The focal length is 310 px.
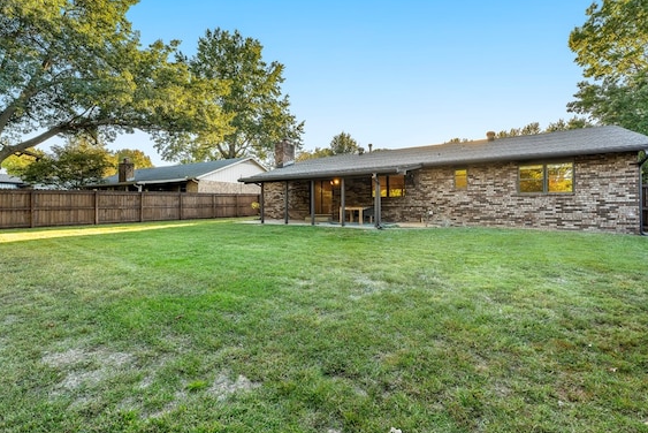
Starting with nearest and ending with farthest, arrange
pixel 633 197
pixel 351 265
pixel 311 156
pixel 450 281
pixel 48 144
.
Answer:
pixel 450 281 < pixel 351 265 < pixel 633 197 < pixel 48 144 < pixel 311 156

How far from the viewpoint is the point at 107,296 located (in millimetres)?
4090

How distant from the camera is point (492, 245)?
7193 mm

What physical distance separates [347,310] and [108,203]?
16.8m

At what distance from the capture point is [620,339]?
2630 mm

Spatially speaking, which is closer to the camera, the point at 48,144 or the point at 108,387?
the point at 108,387

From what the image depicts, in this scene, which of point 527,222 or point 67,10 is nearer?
point 527,222

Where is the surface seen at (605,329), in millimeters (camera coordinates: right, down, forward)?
(2628, 1049, 2814)

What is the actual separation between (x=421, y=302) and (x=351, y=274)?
153 cm

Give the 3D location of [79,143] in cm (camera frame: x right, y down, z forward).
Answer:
(-2573, -782, 3369)

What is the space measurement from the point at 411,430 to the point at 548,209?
1134 centimetres

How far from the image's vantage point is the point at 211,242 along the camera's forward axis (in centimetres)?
856

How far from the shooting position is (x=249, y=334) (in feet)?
9.61

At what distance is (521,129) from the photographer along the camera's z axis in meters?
31.5

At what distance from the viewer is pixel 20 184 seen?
37.2m

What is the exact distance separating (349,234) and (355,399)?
7.94 metres

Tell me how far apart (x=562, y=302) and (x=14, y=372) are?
5137 mm

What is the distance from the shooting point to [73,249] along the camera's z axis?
779 centimetres

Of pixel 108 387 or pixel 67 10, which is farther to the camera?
pixel 67 10

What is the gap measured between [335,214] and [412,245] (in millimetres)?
7909

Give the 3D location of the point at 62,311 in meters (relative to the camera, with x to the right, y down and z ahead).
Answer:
(-2.90, 1.05, 3.62)

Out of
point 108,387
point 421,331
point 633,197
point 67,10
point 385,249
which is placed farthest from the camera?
point 67,10

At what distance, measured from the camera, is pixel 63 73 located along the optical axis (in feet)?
48.0
